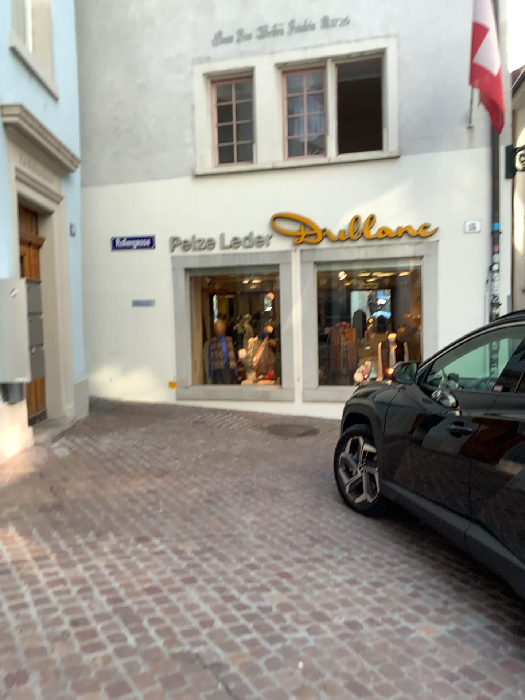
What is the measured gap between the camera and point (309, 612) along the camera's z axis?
2.86 meters

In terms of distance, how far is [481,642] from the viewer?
2.73m

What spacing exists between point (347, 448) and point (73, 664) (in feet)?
9.58

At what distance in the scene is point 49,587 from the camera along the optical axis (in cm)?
289

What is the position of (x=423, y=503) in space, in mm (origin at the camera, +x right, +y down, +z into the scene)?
(963, 933, 3480)

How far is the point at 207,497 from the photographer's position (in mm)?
4562

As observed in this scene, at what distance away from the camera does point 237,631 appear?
2621mm

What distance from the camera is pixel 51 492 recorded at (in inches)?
174

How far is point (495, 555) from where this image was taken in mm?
3170

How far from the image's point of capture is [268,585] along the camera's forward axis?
3117 mm

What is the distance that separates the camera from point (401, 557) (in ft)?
12.1

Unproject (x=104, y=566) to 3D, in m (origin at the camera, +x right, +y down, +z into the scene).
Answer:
(-0.88, 1.20, 3.19)

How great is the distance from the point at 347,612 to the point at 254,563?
27.1 inches

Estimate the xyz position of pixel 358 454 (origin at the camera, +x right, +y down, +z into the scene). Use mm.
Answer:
(758, 849, 4641)
